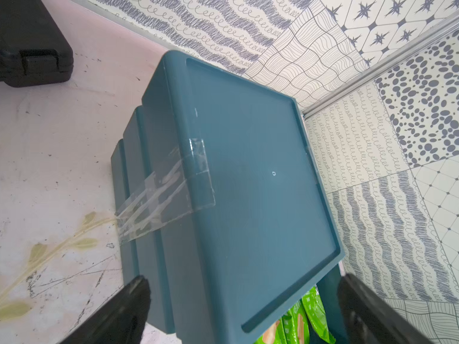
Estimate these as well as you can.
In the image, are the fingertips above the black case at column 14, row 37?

No.

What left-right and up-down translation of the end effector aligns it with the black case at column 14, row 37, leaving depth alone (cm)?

It needs 25.7 cm left and 11.4 cm up.

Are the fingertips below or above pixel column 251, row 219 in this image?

In the image, the fingertips are below pixel column 251, row 219.

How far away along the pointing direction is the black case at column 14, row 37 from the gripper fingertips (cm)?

Around 20.0 cm forward.

